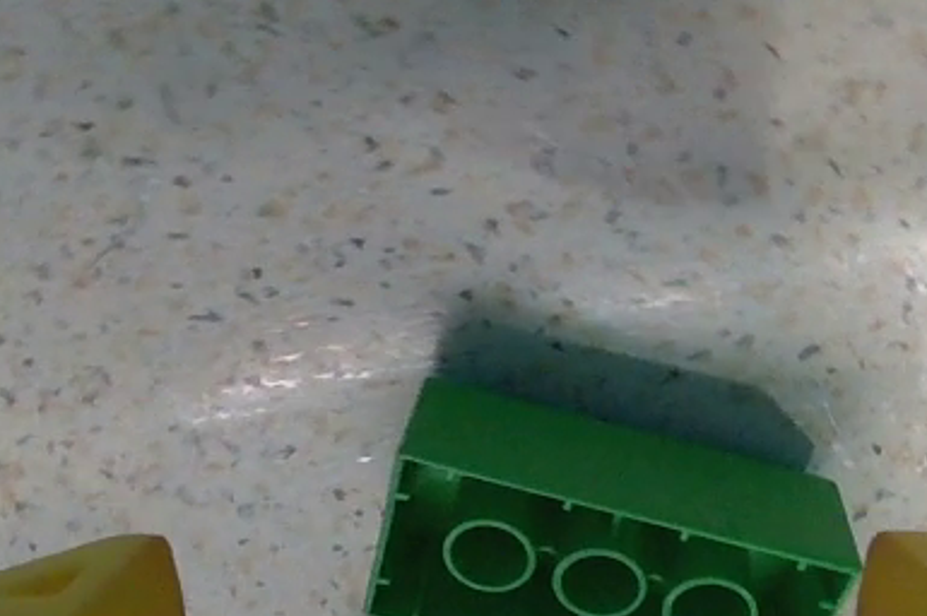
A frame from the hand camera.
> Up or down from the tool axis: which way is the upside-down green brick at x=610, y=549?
down
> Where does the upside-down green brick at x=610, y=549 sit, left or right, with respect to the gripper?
right
